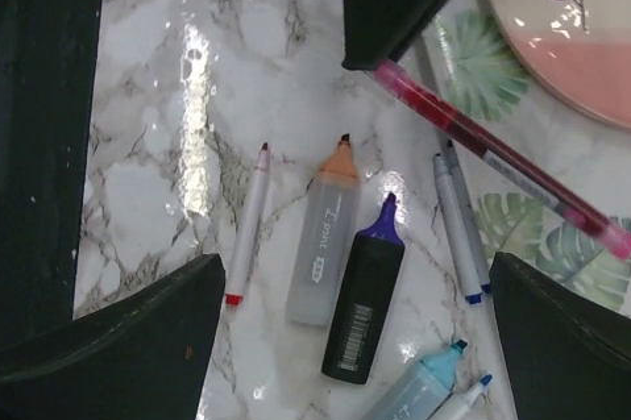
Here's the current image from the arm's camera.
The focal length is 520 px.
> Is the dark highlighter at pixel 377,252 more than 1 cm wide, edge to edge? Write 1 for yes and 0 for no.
1
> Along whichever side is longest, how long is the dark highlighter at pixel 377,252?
9.9 cm
